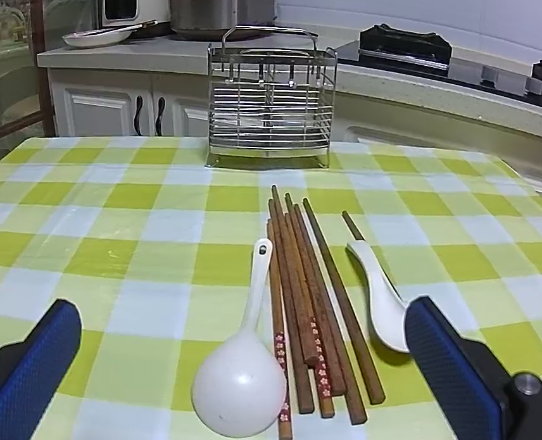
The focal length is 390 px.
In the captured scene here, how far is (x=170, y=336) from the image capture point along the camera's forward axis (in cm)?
25.8

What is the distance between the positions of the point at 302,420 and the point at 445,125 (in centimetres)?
57.8

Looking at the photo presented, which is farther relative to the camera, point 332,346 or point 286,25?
point 286,25

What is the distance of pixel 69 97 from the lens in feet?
3.08

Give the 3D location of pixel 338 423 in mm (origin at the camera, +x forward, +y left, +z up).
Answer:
(208, -41, -121)

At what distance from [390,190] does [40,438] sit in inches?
17.29

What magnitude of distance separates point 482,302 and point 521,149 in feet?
1.43

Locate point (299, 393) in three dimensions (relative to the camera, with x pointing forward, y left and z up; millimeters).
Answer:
(223, -18, -106)

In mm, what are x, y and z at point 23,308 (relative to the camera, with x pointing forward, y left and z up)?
(258, 194, -74)

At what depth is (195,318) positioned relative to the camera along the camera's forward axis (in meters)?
0.28

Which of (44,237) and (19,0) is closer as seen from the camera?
(44,237)

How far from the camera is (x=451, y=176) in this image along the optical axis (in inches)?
20.30

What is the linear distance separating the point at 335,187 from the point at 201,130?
0.46m

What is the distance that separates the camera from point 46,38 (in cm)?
104.0

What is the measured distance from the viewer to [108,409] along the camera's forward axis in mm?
201

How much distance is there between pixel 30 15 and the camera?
931 mm

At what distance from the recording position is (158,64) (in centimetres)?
75.7

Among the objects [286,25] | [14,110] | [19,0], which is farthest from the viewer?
[286,25]

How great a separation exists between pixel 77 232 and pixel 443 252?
362mm

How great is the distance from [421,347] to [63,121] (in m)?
1.14

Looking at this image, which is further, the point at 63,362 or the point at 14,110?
the point at 14,110

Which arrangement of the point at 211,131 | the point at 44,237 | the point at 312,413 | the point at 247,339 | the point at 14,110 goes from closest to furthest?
1. the point at 312,413
2. the point at 247,339
3. the point at 44,237
4. the point at 211,131
5. the point at 14,110

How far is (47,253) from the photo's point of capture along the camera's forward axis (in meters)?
0.32
